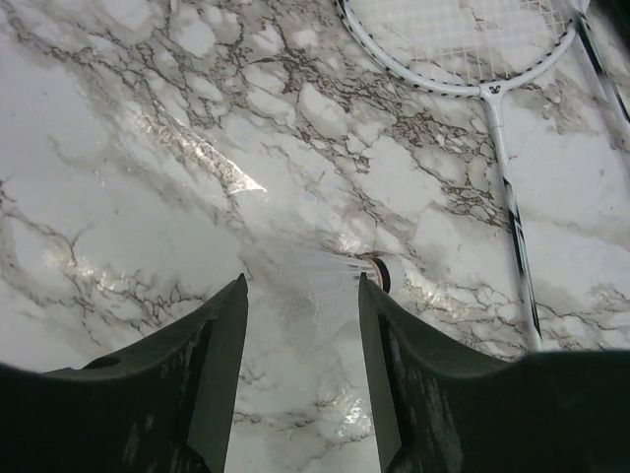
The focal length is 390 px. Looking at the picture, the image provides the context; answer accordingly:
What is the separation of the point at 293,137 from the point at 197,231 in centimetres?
8.6

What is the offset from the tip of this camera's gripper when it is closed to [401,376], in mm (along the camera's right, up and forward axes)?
(23, -8, -72)

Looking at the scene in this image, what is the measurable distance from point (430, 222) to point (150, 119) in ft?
0.64

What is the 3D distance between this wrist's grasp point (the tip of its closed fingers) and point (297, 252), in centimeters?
10.7

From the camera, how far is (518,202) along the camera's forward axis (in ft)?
0.91

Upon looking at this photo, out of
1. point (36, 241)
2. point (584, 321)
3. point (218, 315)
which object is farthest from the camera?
point (584, 321)

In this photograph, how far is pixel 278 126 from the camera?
0.819ft

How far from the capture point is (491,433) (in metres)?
0.04

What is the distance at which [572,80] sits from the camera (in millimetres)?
279

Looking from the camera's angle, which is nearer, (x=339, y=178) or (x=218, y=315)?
(x=218, y=315)

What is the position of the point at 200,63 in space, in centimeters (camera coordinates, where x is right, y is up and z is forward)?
(-7.4, 11.0, 24.1)

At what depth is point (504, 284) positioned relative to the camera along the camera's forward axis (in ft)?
0.92

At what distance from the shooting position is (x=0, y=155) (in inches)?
8.93

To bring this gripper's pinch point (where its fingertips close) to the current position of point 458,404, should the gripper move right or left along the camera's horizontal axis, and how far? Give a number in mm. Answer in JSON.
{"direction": "right", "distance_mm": 24}

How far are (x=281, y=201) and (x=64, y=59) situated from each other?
6.08 inches

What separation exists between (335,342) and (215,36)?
0.21 metres

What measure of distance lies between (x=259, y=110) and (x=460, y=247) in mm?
166

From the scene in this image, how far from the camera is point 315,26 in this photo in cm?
25.0

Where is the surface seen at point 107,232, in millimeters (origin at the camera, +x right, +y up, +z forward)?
(-130, 4, 238)

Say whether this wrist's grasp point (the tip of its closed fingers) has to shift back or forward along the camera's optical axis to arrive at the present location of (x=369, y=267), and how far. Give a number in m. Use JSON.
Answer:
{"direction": "forward", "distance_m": 0.104}

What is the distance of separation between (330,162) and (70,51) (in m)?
0.17

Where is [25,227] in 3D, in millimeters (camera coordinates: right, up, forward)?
(-177, 7, 231)

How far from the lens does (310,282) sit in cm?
25.7

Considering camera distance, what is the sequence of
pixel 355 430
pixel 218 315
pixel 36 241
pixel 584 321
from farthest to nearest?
pixel 584 321
pixel 355 430
pixel 36 241
pixel 218 315

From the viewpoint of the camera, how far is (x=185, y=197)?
24.3cm

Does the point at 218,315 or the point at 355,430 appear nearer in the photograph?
the point at 218,315

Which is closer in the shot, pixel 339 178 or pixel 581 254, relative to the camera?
pixel 339 178
